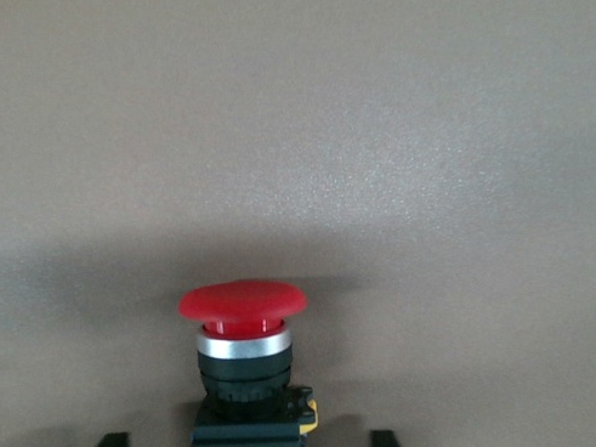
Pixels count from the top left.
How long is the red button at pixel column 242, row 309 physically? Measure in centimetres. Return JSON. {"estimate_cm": 4.0}
